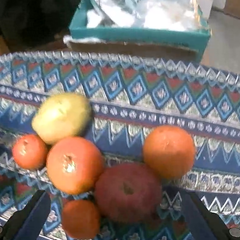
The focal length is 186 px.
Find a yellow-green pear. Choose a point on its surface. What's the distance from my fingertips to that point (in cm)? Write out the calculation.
Where the fingertips would meet: at (116, 195), depth: about 12.9 cm
Yellow-green pear: at (61, 118), depth: about 21.0 cm
Forward = object depth - fingertip depth = 21.0 - 12.9 = 8.1 cm
Right of the fingertips: about -6.4 cm
Down from the fingertips: about -6.7 cm
Distance = sqrt(forward^2 + right^2 + down^2) = sqrt(8.1^2 + (-6.4)^2 + (-6.7)^2) = 12.3 cm
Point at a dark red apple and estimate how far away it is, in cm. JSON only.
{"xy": [128, 193], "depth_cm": 17.5}
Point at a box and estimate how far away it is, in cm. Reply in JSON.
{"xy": [138, 34], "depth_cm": 38.1}
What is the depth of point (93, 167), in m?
0.199
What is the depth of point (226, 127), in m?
0.249
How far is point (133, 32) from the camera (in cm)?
37.8
